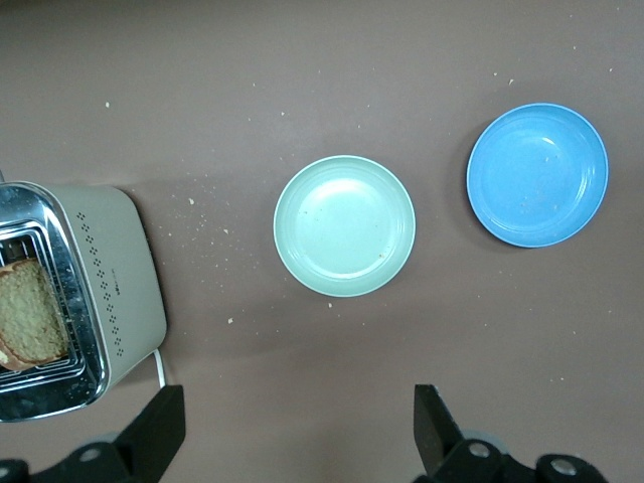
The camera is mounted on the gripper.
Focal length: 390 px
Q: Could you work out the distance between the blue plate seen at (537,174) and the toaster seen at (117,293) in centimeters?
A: Best guess: 57.5 centimeters.
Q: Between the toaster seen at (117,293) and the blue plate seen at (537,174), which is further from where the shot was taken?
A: Farther: the blue plate
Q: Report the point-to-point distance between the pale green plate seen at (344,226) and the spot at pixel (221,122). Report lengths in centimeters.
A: Straight line: 22.8 centimeters.
